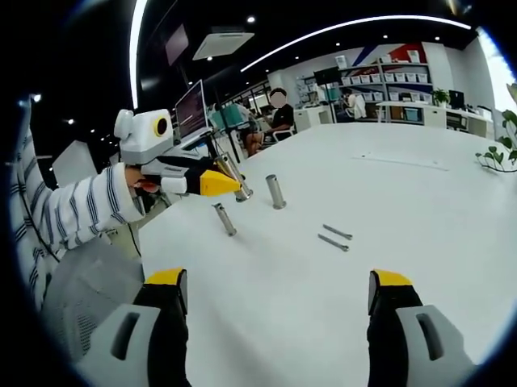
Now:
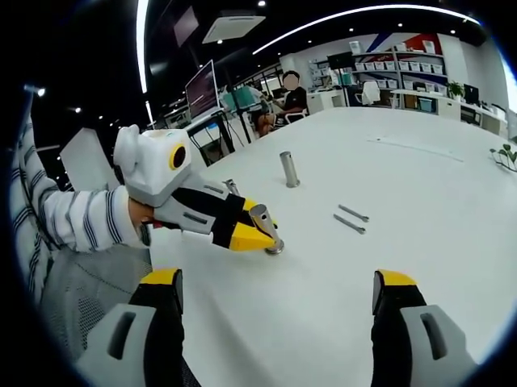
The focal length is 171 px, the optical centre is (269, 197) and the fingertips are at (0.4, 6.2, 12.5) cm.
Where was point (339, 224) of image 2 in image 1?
[323, 243]
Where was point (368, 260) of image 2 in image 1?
[352, 276]
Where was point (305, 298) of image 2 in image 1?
[294, 313]
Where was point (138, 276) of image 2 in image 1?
[131, 293]
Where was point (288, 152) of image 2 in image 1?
[274, 176]
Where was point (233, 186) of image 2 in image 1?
[222, 210]
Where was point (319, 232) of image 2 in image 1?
[305, 252]
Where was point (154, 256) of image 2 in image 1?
[147, 271]
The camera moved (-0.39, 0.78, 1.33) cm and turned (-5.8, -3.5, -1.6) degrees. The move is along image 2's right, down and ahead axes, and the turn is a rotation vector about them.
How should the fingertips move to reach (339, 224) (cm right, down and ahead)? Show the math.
Same point in image 1: (323, 243)
Lens distortion: small
Corrected for the turn = (323, 243) rotated by (5.8, 3.5, 1.6) degrees = (332, 227)
Parallax in x = 332 − 339 = -7 px, too small to triangulate
Depth by eye ≈ 20.6 cm
Right of the camera ≈ 9.0 cm
Down from the camera ≈ 3.6 cm
Offset = (right, down, depth) − fingertips = (9.0, 3.6, 20.6) − (0.4, 6.2, 12.5) = (8.6, -2.6, 8.1) cm
Is that point where the fingertips would close? no
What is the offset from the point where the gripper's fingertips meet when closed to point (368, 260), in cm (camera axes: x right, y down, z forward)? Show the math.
Same point in image 1: (352, 276)
Lens distortion: too large to triangulate
Depth by eye ≈ 15.0 cm
Right of the camera ≈ 10.5 cm
Down from the camera ≈ 6.7 cm
Offset = (right, down, depth) − fingertips = (10.5, 6.7, 15.0) − (0.4, 6.2, 12.5) = (10.1, 0.5, 2.5) cm
Is that point where the fingertips would close? no
